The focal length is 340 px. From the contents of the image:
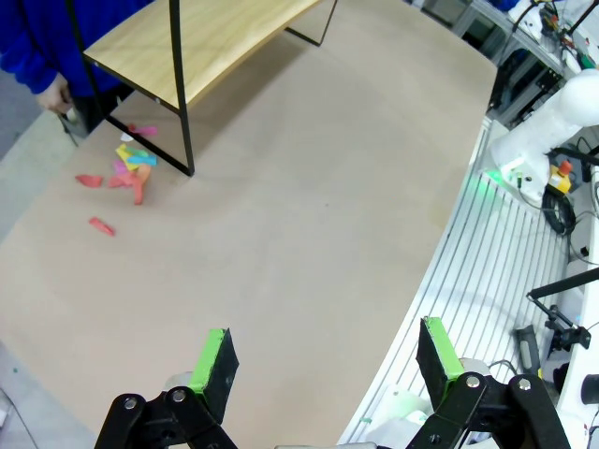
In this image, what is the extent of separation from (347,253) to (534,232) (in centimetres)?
66.6

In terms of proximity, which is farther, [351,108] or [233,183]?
[351,108]

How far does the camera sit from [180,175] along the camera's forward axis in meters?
0.497

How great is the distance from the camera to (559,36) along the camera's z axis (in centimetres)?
152.0

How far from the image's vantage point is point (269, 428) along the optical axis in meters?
0.407

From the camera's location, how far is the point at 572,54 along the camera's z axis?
4.453ft

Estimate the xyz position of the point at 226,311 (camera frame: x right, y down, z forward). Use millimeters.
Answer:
(-105, 111, 448)

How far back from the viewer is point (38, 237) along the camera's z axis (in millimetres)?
414

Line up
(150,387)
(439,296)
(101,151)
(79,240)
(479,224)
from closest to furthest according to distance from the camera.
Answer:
(150,387) < (79,240) < (101,151) < (439,296) < (479,224)

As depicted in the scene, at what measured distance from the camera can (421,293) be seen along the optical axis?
67.4 cm

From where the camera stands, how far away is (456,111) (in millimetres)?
681

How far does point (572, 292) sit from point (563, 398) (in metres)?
0.338

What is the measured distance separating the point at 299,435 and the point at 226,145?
453 millimetres

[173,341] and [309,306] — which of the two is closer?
[173,341]

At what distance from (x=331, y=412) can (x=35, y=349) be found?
1.454 ft

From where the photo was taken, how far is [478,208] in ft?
2.580

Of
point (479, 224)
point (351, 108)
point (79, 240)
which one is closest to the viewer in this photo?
point (79, 240)

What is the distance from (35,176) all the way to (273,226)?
1.442 meters

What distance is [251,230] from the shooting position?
0.494 meters

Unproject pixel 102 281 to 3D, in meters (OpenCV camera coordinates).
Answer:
(-0.284, 0.073, 0.421)

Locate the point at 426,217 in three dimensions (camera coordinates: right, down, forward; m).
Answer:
(0.214, -0.021, 0.566)

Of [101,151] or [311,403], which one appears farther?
[101,151]

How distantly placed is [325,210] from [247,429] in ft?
1.128
